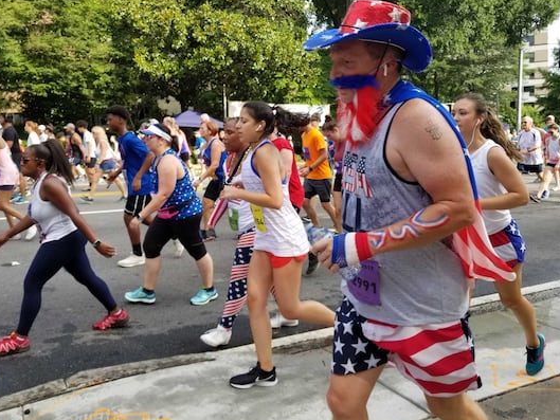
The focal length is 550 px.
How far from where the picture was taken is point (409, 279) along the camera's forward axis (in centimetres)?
186

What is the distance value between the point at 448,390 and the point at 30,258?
6.39 metres

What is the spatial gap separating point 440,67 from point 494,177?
3248 cm

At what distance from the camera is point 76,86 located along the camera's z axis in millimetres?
25598

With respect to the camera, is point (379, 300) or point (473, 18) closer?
point (379, 300)

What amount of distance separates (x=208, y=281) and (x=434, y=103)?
377cm

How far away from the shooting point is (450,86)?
37.6m

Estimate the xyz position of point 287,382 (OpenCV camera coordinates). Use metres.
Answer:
(0.05, 1.07, 3.41)

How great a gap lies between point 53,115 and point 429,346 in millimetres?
30040

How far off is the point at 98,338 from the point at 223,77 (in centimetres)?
2237

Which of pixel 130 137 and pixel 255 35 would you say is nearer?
pixel 130 137

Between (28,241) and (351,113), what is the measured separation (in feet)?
24.0

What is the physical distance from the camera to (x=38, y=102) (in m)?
28.2

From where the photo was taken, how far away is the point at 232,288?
3999 millimetres

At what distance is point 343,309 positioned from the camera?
82.9 inches

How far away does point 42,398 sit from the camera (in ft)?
10.4

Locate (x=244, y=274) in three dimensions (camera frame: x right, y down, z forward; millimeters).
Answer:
(-259, 465, 3979)

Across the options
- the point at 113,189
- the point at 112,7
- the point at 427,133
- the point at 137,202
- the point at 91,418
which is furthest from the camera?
the point at 112,7

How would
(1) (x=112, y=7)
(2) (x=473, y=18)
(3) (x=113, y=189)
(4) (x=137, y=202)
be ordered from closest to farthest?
(4) (x=137, y=202) < (3) (x=113, y=189) < (1) (x=112, y=7) < (2) (x=473, y=18)

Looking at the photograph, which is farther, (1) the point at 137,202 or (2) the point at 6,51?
(2) the point at 6,51

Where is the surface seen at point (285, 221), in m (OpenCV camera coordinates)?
(0.03, 0.07, 3.45)

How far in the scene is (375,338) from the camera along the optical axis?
75.8 inches

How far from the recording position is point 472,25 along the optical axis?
27.0m
